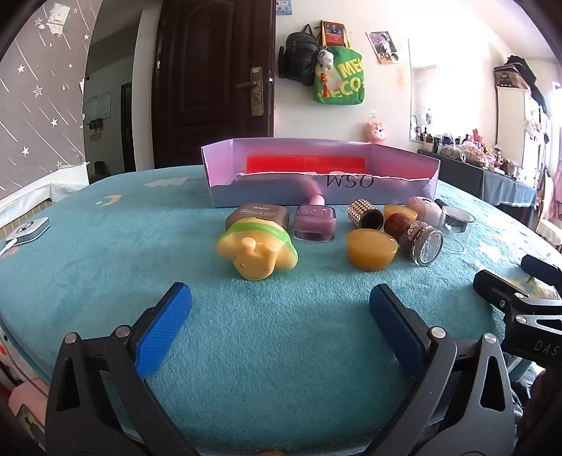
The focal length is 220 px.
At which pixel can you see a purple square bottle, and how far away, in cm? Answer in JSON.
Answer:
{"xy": [315, 222], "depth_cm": 17.5}

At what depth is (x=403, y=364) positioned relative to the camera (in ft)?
0.206

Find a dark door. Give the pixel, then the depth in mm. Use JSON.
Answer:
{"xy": [211, 80], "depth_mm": 934}

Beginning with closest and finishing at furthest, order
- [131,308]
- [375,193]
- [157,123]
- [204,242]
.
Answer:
[131,308], [204,242], [375,193], [157,123]

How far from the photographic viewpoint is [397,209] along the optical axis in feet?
0.632

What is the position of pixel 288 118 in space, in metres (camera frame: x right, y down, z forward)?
(0.051, -0.664, 1.246)

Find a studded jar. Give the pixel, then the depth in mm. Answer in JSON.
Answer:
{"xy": [423, 243], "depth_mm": 129}

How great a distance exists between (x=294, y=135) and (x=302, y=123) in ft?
0.317

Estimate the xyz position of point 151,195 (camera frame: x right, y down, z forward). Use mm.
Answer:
(-204, -46, 300)

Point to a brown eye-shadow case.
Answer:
(258,214)

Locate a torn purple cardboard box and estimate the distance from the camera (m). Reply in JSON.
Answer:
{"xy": [327, 194], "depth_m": 0.245}

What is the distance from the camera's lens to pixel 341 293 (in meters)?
0.119

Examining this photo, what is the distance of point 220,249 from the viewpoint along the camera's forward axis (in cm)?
12.4

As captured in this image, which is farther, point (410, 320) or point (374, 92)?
point (374, 92)

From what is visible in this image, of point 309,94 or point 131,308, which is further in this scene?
point 309,94

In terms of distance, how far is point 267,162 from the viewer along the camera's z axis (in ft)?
1.428

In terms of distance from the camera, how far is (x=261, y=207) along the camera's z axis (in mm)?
196

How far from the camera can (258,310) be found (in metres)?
0.108

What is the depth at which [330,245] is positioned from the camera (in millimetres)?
170

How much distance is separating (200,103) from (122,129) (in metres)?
3.300

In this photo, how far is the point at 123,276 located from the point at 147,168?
154.7 centimetres

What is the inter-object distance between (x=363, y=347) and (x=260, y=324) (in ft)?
0.167
